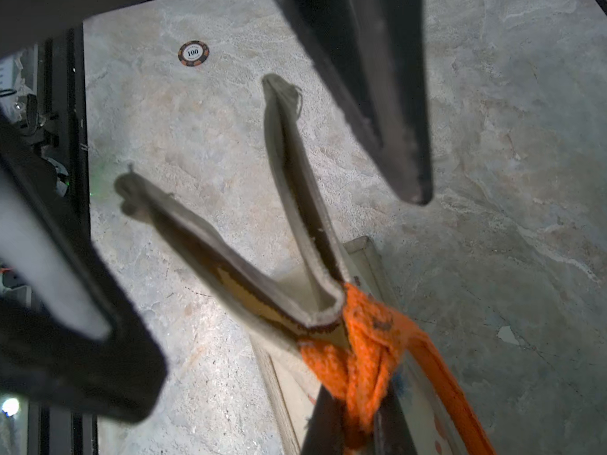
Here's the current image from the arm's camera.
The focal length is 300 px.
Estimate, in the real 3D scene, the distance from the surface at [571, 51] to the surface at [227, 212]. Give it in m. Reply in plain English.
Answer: distance from the surface at [571, 51] to the surface at [227, 212] is roughly 0.496 m
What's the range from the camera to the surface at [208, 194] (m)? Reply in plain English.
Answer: The picture puts the surface at [208, 194] at a depth of 0.376 m.
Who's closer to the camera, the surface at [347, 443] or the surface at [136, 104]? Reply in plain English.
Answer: In the depth comparison of the surface at [347, 443] and the surface at [136, 104], the closer one is the surface at [347, 443].
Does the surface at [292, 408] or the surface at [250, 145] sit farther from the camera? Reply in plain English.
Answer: Between the surface at [292, 408] and the surface at [250, 145], the more distant from the lens is the surface at [250, 145].
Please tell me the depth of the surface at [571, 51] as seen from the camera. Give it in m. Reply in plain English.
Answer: Looking through the camera, the surface at [571, 51] is about 0.354 m away.
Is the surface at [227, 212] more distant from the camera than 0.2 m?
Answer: yes
